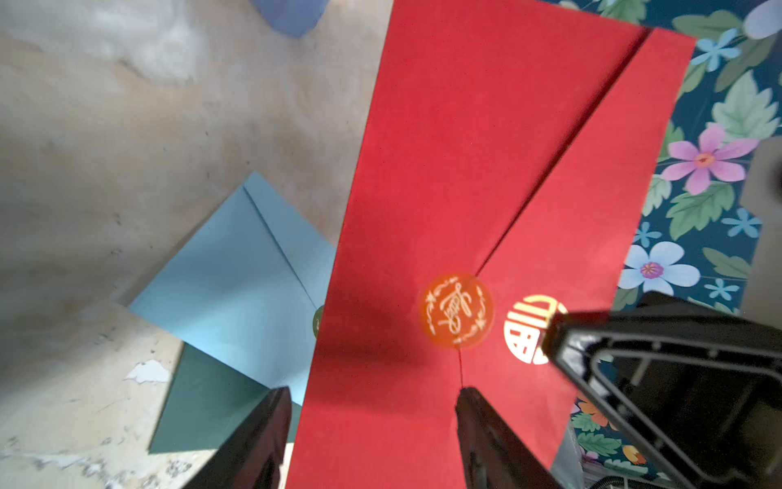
> From the jaws, how far left or right is the orange round sticker in meters? Number only. Use signs: + is right.
+0.033
> If we only count the gripper's forward direction, how far is the orange round sticker from the fingertips in meters? Number only.
0.029
